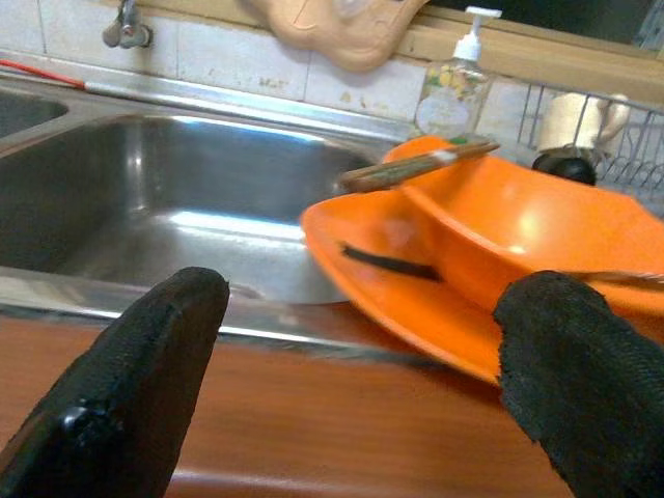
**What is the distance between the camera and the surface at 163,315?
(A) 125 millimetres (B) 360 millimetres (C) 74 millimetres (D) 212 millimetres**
(C) 74 millimetres

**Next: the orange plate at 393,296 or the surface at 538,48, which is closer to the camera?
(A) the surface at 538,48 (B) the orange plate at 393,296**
(B) the orange plate at 393,296

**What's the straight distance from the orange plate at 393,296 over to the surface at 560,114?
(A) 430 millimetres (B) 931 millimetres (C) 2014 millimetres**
(A) 430 millimetres

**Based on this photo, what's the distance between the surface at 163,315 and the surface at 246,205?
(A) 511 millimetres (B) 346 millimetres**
(A) 511 millimetres

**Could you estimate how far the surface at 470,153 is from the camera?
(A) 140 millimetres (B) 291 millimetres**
(B) 291 millimetres

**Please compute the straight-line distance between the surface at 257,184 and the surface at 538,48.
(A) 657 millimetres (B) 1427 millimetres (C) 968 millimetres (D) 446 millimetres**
(D) 446 millimetres

